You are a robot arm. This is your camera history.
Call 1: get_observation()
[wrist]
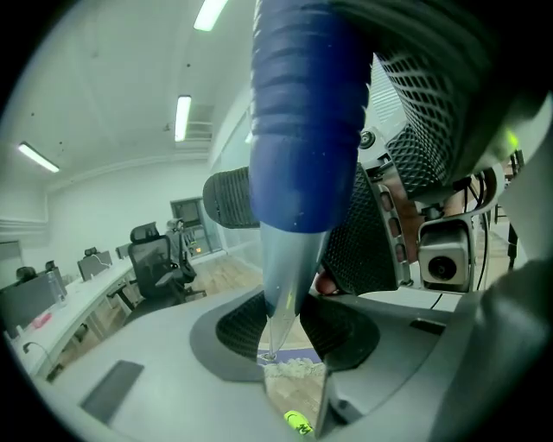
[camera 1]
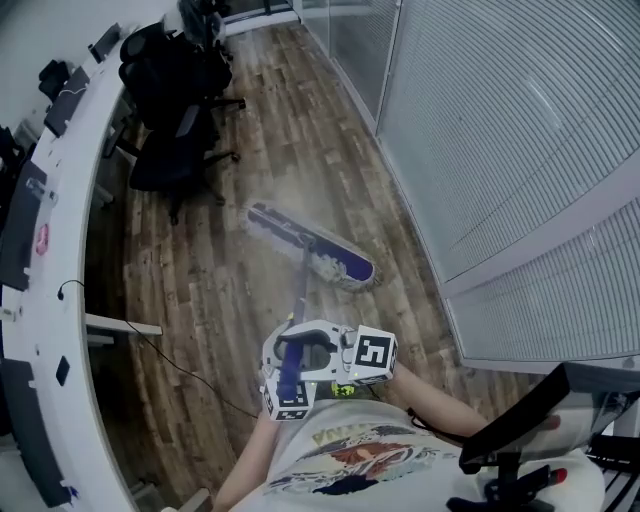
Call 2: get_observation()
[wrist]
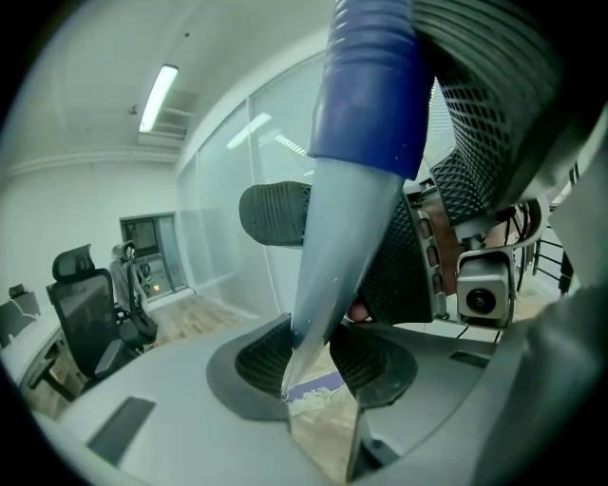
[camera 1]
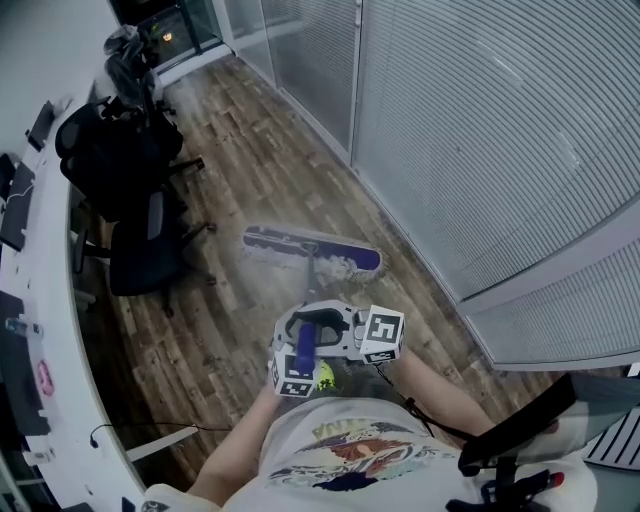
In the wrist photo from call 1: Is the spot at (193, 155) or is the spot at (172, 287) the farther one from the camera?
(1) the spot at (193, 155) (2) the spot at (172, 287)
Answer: 1
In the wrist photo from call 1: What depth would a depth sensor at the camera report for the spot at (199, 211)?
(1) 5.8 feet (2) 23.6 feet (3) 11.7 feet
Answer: 3
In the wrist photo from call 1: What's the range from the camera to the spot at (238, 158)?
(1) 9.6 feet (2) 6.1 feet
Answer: 2
